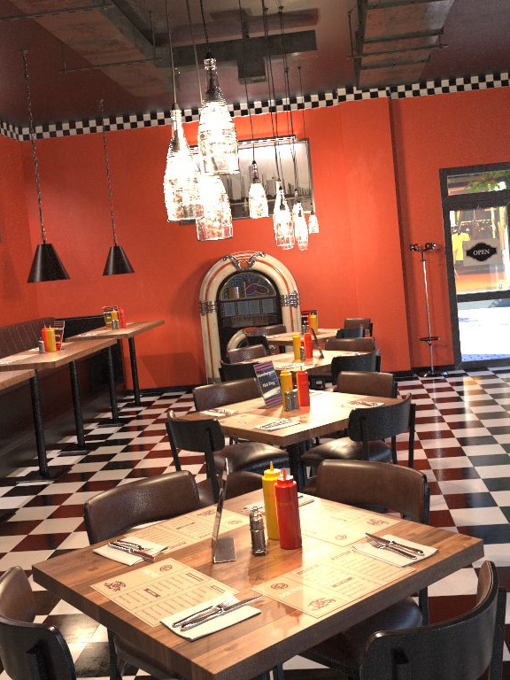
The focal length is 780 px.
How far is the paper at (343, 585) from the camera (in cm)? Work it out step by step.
Edges: (254, 589), (413, 569)
Physical size: about 42.6 cm
Size in pixels = sqrt((413 - 254)^2 + (589 - 569)^2) = 160 px
Distance from the camera = focal length * physical size / size in pixels = 780 * 42.6 / 160 = 207.7 cm
